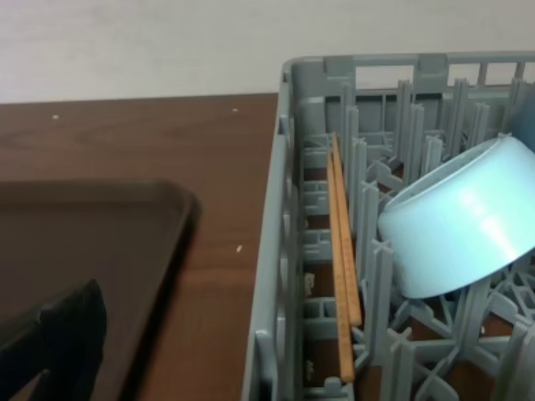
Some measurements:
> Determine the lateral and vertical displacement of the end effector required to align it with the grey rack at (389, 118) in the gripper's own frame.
Right 58 millimetres / down 93 millimetres
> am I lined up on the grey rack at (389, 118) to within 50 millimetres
No
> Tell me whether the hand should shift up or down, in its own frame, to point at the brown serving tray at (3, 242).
Down
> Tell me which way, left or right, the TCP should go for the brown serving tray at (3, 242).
Left
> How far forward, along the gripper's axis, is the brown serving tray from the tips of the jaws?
220 millimetres
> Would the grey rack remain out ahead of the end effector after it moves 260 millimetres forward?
Yes
